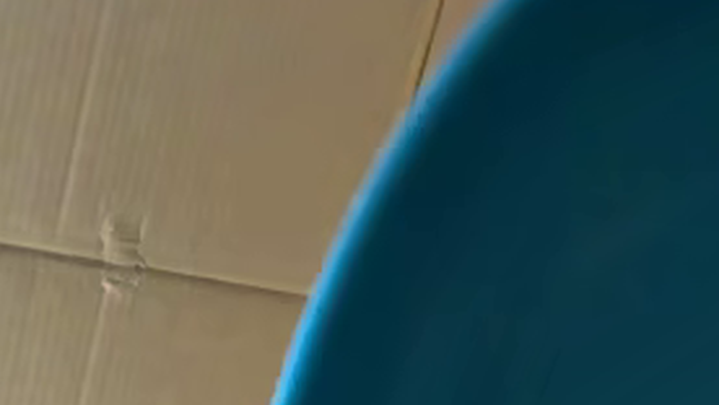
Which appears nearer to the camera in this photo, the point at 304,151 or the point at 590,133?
the point at 590,133

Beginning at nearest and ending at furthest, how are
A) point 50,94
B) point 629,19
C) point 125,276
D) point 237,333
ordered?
point 629,19 < point 50,94 < point 125,276 < point 237,333

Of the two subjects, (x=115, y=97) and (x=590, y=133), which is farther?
(x=115, y=97)

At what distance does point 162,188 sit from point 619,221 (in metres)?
0.46

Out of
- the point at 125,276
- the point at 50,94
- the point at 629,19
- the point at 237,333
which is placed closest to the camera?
the point at 629,19

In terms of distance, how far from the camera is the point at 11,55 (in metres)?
0.50

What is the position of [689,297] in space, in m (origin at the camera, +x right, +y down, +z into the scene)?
(0.048, 0.014, 0.131)

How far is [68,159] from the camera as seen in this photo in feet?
1.73

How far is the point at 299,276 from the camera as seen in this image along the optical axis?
612mm

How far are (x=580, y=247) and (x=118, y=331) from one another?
0.48 m

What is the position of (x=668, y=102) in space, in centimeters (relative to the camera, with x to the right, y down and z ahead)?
(4.3, -1.4, 12.9)

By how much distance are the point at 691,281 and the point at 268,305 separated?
49.2 centimetres

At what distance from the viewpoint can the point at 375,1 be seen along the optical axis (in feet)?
1.97

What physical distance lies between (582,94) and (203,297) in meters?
0.49

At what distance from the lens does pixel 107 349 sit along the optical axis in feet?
1.84

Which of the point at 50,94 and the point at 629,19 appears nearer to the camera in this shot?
the point at 629,19

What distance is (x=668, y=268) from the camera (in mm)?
130

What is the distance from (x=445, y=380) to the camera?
0.12 m

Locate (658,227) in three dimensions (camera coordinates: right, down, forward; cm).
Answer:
(4.3, 0.4, 12.9)

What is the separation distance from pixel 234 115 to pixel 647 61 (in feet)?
1.51

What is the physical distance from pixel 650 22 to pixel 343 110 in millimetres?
483

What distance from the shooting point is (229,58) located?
560 millimetres

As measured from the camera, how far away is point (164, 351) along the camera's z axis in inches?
22.77
